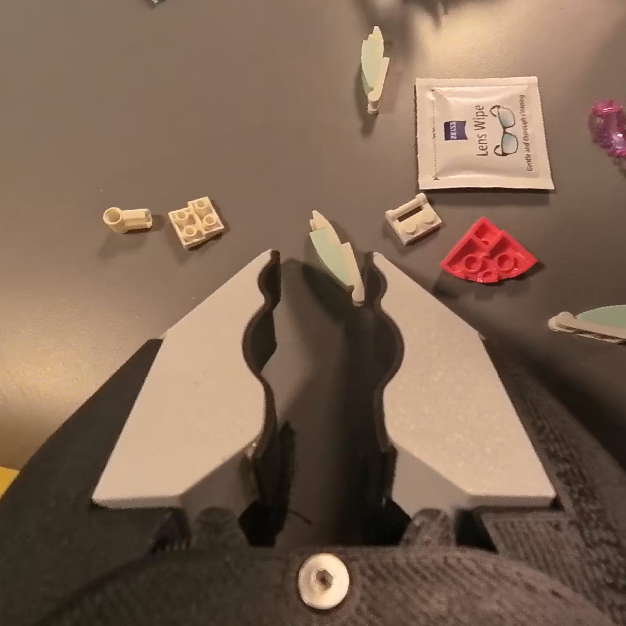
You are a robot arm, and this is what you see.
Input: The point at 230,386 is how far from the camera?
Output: roughly 8.4 centimeters
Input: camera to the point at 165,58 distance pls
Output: roughly 18.9 centimeters
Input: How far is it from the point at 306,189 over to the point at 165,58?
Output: roughly 9.6 centimeters
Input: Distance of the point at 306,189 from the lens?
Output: roughly 16.4 centimeters
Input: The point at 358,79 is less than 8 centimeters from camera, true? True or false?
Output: false
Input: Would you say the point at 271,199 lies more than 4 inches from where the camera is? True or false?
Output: true
